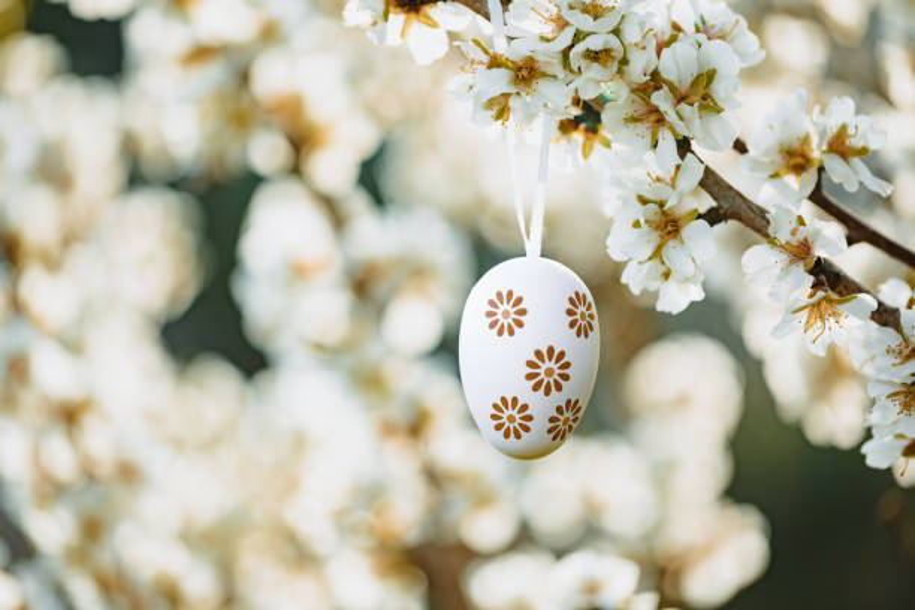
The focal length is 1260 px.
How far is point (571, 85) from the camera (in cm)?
33.6
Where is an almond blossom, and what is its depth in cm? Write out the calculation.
Location: (663, 236)
Edges: (658, 172), (667, 311)
Size in pixels = sqrt((667 - 658)^2 + (311 - 172)^2) = 139 px
Real size: about 3.9 cm
Distance = focal length * real size / size in pixels = 1260 * 3.9 / 139 = 35.4 cm
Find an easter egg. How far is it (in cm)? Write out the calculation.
Location: (528, 355)
Edges: (524, 458), (533, 257)
Size in pixels = sqrt((533 - 524)^2 + (458 - 257)^2) = 201 px
Real size: about 6.3 cm
Distance = focal length * real size / size in pixels = 1260 * 6.3 / 201 = 39.5 cm
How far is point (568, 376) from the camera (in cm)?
39.2
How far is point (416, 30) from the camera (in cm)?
36.9
